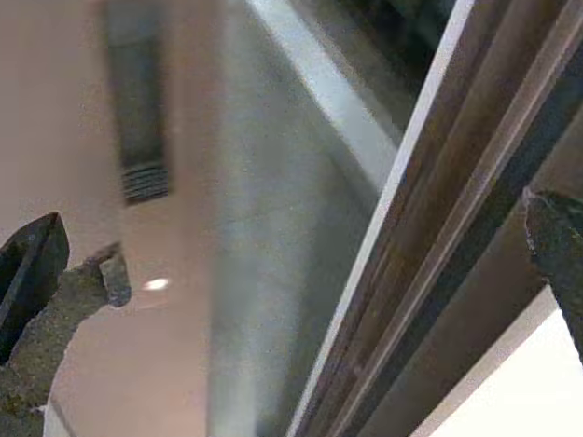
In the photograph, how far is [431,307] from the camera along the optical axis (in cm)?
43.8

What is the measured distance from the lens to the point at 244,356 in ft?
4.010

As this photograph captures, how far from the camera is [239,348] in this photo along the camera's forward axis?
1.228m

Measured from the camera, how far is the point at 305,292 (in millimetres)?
1317

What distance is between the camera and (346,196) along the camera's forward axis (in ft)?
4.827

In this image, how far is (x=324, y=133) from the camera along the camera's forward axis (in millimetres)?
1550

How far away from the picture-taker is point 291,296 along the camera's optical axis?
1.307 m

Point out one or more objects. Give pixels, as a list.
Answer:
- glass door (34,85)

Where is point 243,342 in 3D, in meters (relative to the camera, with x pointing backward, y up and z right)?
(-1.237, -0.257, -0.099)

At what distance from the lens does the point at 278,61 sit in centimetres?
168.3
